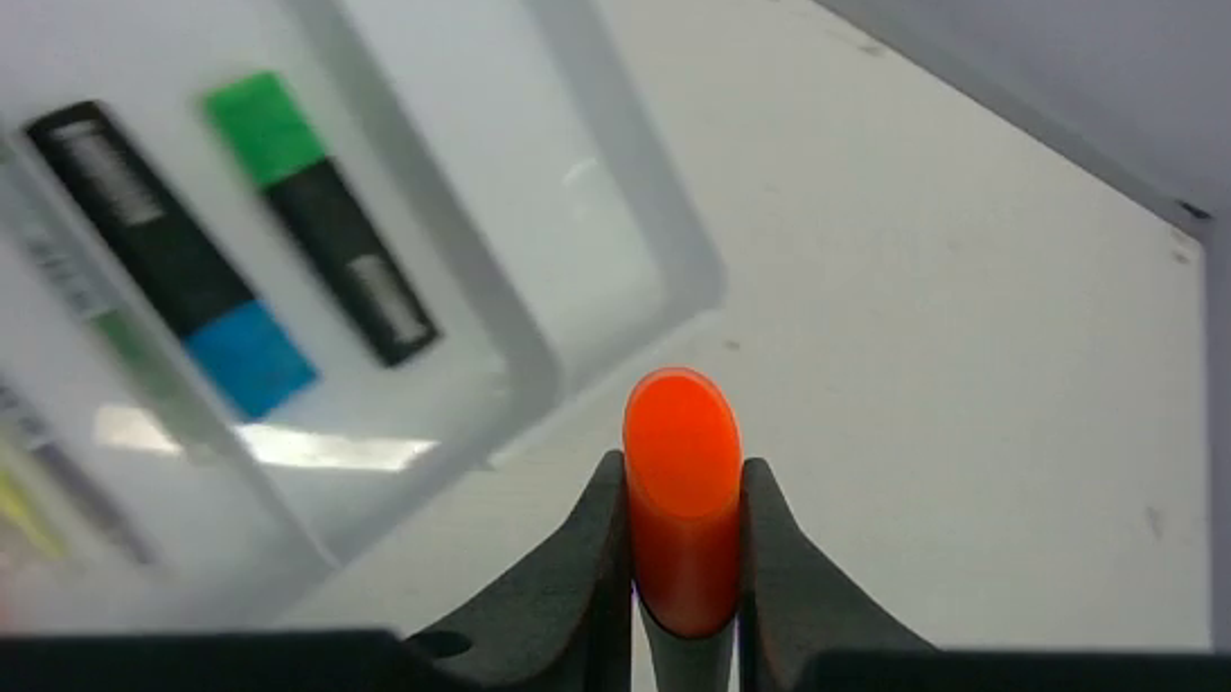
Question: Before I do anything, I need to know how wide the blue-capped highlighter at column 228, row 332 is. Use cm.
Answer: 2.5

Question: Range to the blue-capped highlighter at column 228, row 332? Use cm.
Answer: 27.2

